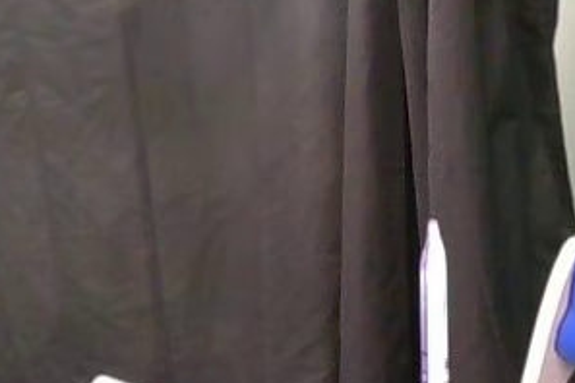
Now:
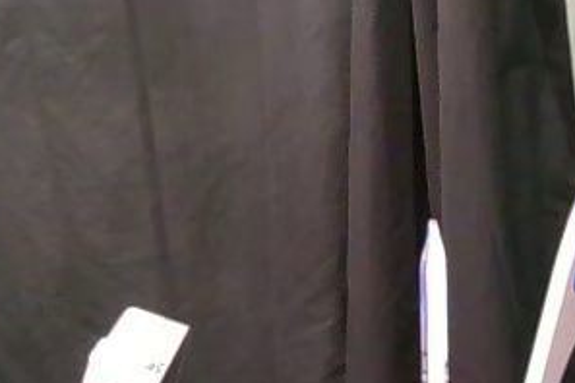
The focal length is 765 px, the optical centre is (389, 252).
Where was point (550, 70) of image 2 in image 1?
[541, 125]
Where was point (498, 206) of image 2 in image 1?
[488, 259]
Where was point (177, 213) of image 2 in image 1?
[172, 263]
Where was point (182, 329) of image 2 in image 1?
out of view
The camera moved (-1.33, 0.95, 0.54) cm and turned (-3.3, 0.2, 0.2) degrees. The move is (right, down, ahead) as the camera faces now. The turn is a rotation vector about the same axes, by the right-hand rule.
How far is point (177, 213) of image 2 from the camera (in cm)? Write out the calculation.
In image 1: (172, 263)
Lens distortion: small
Corrected for the turn = (172, 263) rotated by (3.3, -0.2, -0.2) degrees = (169, 220)
Shift in x = 169 − 177 = -8 px, too small to triangulate
Estimated depth ≈ 120.7 cm
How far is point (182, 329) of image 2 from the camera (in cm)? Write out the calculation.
In image 1: out of view, so can't triangulate
Estimated depth ≈ 27.2 cm
